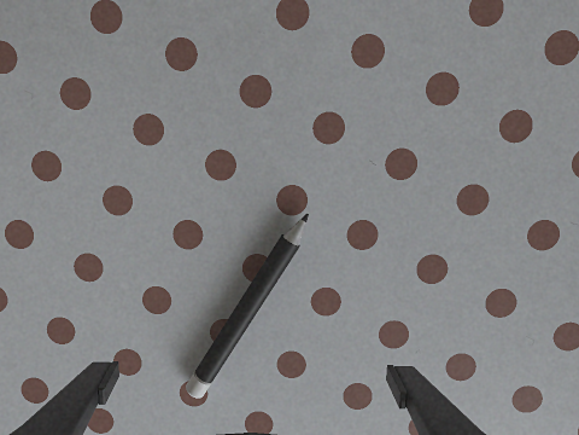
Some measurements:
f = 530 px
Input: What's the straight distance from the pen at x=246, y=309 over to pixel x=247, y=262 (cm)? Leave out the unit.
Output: 1.8
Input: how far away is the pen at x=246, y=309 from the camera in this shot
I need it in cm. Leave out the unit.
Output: 20.2
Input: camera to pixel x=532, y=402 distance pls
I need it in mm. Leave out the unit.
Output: 219
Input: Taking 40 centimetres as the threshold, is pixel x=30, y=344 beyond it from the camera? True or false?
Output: False
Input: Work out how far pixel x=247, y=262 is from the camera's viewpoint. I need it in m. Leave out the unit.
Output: 0.207
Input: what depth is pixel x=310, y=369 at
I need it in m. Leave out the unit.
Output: 0.216
